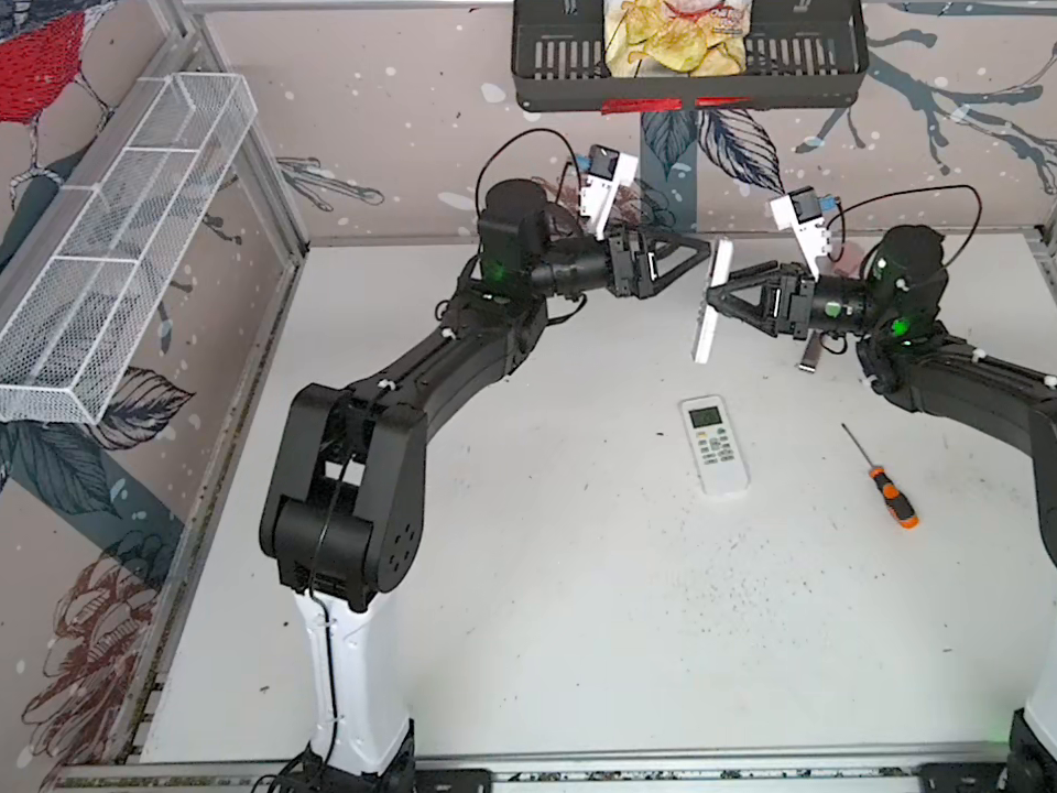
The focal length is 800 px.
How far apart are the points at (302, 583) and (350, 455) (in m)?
0.092
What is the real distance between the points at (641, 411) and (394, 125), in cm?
53.1
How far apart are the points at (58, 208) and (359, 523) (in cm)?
49.5
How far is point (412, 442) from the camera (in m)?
0.529
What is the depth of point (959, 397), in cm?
67.7
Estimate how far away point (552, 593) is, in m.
0.881
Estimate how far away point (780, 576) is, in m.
0.896
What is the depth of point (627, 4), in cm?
88.5
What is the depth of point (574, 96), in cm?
94.0
